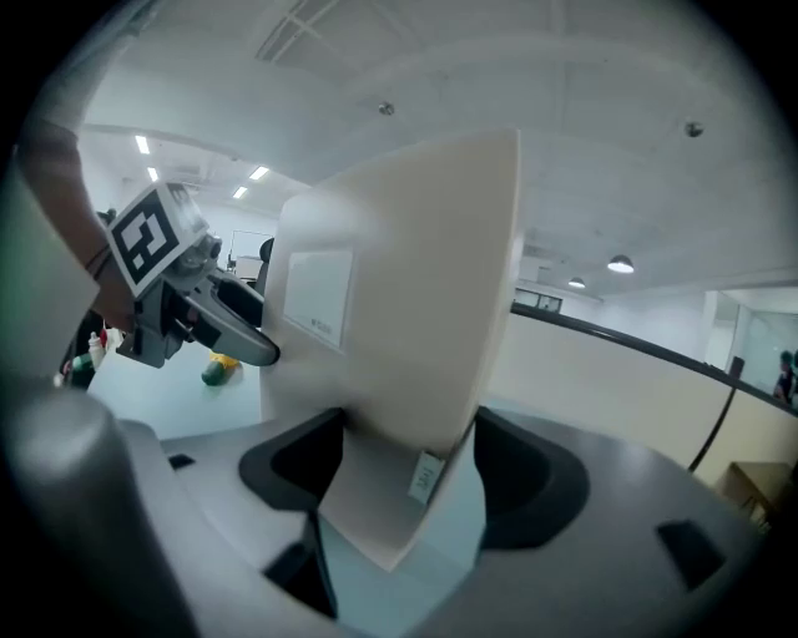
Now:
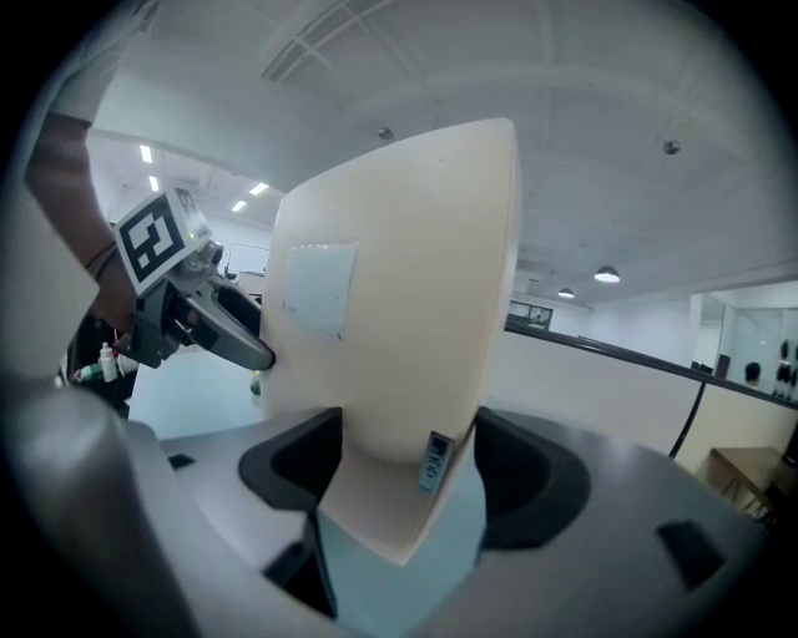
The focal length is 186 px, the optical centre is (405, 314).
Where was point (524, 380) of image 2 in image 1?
[538, 377]
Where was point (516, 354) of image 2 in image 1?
[531, 344]
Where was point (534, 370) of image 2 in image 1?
[551, 365]
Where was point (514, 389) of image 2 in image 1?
[525, 387]
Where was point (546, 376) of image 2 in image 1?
[566, 374]
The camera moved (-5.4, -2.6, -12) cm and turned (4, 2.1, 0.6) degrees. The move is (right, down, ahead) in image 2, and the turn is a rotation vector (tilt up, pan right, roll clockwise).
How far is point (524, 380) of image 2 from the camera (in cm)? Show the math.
Same point in image 1: (538, 377)
Lens distortion: too large to triangulate
Estimated depth ≈ 55.0 cm
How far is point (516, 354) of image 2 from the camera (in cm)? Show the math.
Same point in image 1: (531, 344)
Lens distortion: too large to triangulate
Estimated depth ≈ 56.5 cm
